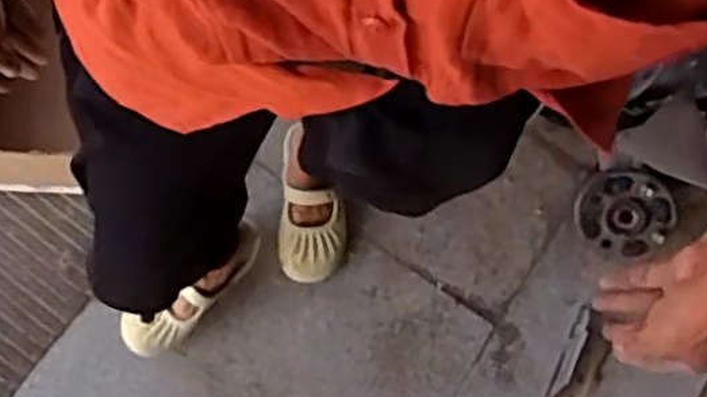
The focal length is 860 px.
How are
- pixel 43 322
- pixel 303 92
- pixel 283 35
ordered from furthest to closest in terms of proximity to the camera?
pixel 43 322 > pixel 303 92 > pixel 283 35

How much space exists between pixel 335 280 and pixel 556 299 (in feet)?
1.073

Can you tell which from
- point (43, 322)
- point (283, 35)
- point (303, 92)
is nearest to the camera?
point (283, 35)

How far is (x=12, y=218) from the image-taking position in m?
1.274

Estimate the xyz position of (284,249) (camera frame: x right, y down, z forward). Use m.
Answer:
(-0.103, 0.075, 1.274)

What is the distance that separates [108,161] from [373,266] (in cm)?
71.5

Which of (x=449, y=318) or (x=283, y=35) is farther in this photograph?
(x=449, y=318)

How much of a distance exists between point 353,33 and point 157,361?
96.7 centimetres

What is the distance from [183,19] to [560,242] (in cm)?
105.4

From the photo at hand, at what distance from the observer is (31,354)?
1.227 metres

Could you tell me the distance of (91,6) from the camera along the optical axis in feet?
1.484

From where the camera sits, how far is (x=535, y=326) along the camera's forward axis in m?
1.314

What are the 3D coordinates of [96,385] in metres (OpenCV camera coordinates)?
(-0.371, 0.271, 1.222)

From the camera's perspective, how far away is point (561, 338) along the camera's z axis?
130.6cm

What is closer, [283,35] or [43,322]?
[283,35]

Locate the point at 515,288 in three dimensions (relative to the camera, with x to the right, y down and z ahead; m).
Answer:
(0.238, 0.133, 1.326)

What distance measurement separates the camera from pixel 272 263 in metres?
1.283

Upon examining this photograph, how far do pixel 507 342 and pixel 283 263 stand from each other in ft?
1.139

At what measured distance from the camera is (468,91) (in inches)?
13.99

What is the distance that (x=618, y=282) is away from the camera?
2.152ft

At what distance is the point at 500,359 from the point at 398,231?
0.776 feet

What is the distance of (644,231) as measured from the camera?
1.286 metres
